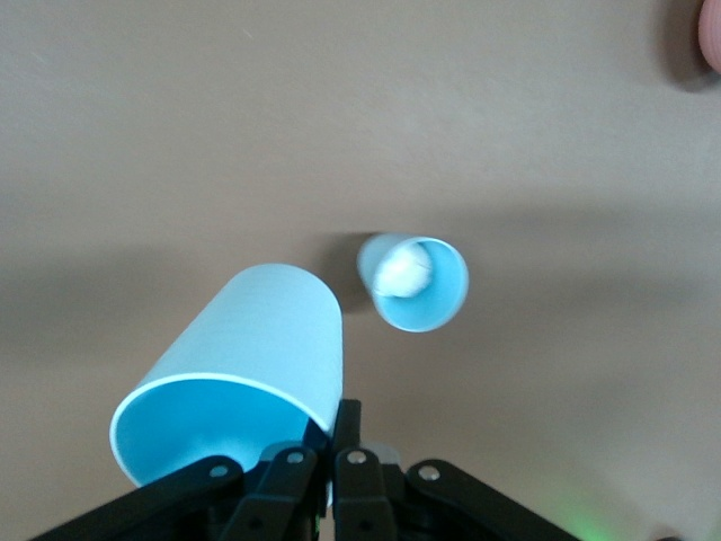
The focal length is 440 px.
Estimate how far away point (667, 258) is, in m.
0.513
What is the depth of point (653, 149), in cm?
46.5
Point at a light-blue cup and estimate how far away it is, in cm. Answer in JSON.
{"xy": [429, 309], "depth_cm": 38.5}
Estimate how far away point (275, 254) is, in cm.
38.2
